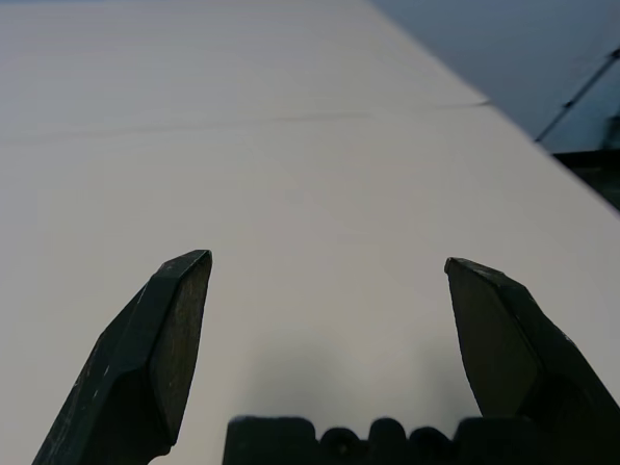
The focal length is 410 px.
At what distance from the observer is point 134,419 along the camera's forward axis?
0.236 feet

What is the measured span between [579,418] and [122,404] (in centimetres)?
8.0

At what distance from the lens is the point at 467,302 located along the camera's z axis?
0.112 metres

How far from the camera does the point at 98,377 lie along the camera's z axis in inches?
2.69

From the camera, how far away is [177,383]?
8.8 centimetres

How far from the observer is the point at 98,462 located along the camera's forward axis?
6.0 centimetres

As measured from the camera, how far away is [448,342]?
17.8 centimetres

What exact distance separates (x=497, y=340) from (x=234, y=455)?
0.217ft

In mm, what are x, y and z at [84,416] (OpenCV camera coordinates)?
(-35, 28, 61)

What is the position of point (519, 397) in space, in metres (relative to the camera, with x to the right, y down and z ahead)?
(0.043, 0.034, 0.084)

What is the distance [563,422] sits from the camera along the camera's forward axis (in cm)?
7.6

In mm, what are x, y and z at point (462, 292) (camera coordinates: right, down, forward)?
(42, 17, 115)

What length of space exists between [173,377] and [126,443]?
0.059 ft

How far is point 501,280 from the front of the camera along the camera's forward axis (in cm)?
10.2

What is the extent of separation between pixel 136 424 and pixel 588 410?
0.079m

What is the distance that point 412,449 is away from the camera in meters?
0.058
